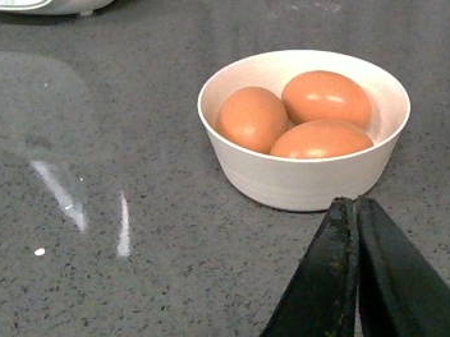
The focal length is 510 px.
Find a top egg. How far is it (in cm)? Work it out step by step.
Location: (316, 95)
Endpoints: (281, 94), (369, 101)
Size in the image = √((369 − 281)² + (101 − 94)²) = 88 px
Real size ≈ 5.4 cm
Depth = focal length × real size / size in the image = 510 × 5.4 / 88 = 31.3 cm
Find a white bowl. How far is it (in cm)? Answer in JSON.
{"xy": [290, 184], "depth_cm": 25.1}
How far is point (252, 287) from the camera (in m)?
0.232
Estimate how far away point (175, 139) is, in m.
0.330
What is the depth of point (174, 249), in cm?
25.1
